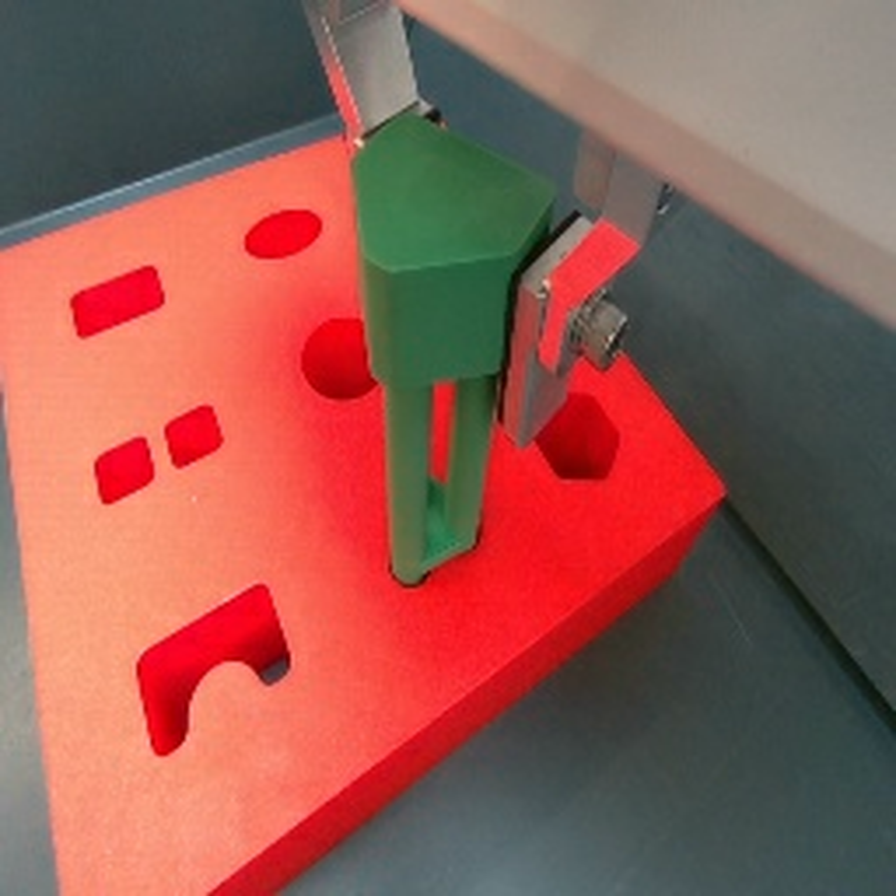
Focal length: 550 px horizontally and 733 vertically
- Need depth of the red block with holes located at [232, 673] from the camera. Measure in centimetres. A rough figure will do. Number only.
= 16
